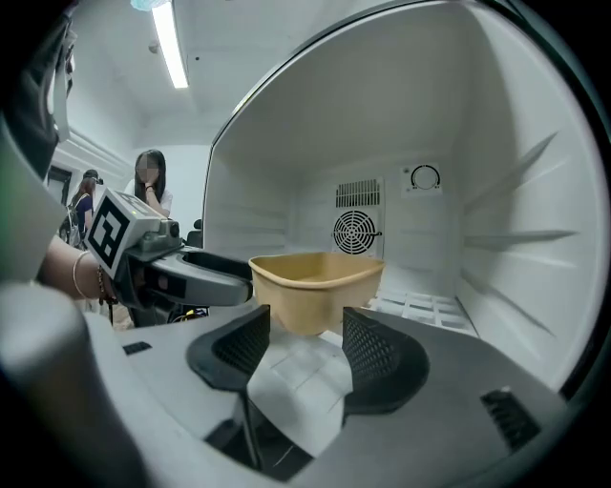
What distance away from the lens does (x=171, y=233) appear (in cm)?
14.3

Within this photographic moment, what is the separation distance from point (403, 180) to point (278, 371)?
15.85 inches

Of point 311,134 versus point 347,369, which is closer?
point 311,134

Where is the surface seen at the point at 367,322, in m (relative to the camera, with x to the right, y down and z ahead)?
(0.033, 0.044, 0.067)

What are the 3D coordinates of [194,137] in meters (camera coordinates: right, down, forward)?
(-1.876, -1.742, 1.747)

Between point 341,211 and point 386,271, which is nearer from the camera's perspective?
point 386,271

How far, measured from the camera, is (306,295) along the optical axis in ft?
0.314

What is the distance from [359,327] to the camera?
70 mm

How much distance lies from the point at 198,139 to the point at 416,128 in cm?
299.4

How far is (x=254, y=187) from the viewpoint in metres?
0.287

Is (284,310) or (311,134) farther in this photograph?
(311,134)

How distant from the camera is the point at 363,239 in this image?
24.5cm

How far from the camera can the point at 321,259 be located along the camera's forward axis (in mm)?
194

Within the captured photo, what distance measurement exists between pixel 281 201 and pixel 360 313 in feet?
1.022

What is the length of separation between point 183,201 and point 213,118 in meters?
1.577

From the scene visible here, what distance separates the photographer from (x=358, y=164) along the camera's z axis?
0.249 metres

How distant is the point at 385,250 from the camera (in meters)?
0.227
